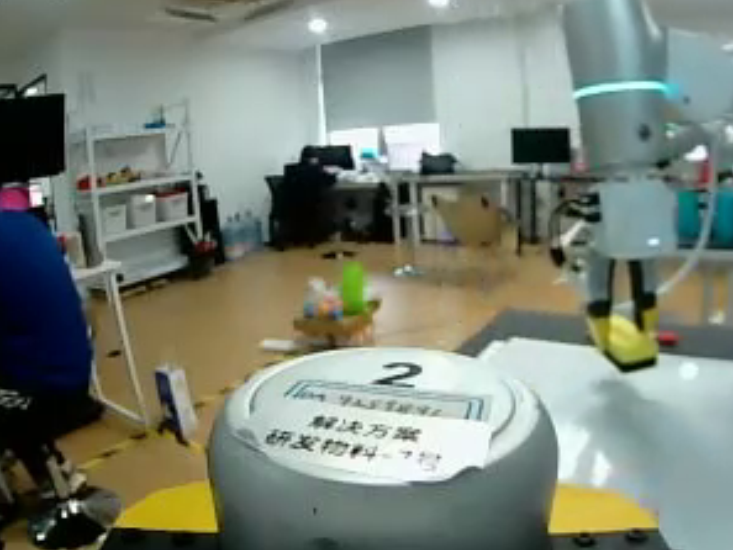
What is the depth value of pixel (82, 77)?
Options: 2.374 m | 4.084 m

4.084 m

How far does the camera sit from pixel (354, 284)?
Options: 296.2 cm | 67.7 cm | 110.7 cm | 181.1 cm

296.2 cm

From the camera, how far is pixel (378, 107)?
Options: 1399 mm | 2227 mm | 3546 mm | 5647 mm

5647 mm

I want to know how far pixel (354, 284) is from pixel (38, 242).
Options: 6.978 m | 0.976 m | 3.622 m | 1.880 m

1.880 m

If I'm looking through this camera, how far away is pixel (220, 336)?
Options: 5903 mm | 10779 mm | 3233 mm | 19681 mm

3233 mm

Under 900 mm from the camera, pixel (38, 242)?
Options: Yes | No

No

